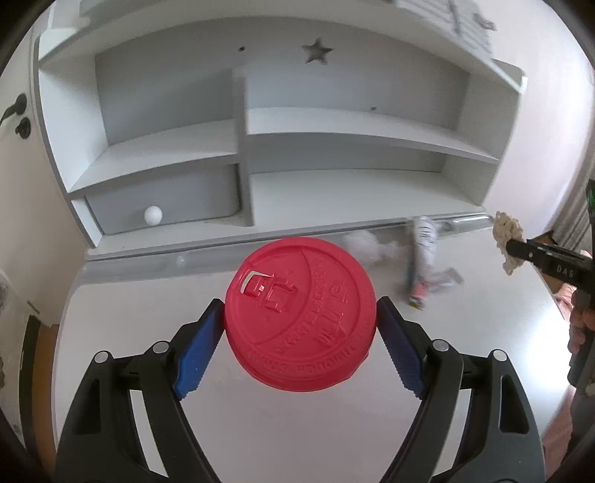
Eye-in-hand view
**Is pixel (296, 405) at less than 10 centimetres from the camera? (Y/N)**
N

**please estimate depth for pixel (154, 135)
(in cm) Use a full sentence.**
The camera is separated from pixel (154, 135) by 27 centimetres.

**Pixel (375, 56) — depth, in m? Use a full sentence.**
The z-distance from the camera to pixel (375, 56) is 0.28 metres.

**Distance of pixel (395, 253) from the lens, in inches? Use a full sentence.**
The depth of pixel (395, 253) is 10 inches.

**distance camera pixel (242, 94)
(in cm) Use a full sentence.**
Along the camera's viewing axis, pixel (242, 94) is 18 centimetres out.

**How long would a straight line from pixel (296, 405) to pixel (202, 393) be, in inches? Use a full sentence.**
As the crow flies, pixel (296, 405) to pixel (202, 393) is 3 inches.

